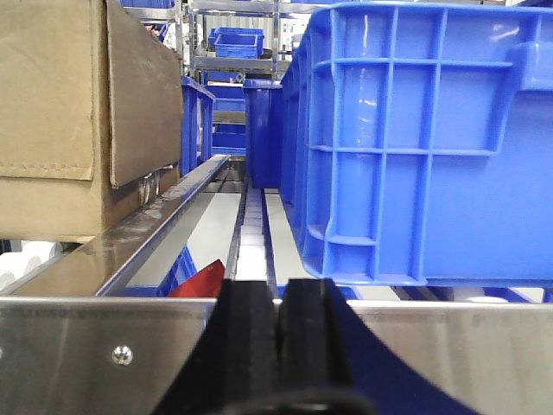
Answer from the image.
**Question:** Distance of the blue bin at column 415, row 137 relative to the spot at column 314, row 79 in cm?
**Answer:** That's roughly 7.0 cm.

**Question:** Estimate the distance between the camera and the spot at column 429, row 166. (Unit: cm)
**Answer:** 24.8 cm or so.

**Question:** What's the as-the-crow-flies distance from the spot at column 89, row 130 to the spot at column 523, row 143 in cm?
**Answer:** roughly 29.6 cm

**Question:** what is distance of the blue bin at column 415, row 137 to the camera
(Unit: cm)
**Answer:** The blue bin at column 415, row 137 sits about 25.0 cm away.

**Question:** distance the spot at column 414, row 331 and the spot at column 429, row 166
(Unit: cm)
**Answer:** Roughly 9.5 cm in a straight line.

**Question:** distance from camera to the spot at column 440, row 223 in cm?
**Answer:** About 26.1 cm.

